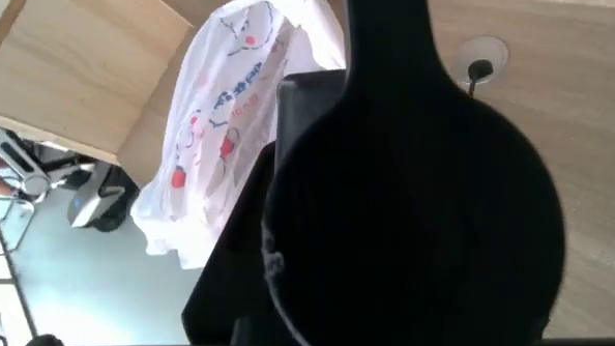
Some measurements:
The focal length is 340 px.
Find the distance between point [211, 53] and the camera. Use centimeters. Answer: Approximately 42.6 centimeters.
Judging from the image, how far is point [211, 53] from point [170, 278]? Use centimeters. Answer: Approximately 140.6 centimeters.
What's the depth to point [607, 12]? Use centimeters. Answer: Approximately 30.8 centimeters.
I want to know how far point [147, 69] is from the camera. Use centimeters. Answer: Approximately 68.5 centimeters.
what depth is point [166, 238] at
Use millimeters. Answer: Approximately 378 millimeters.
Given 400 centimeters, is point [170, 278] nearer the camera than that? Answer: Yes.
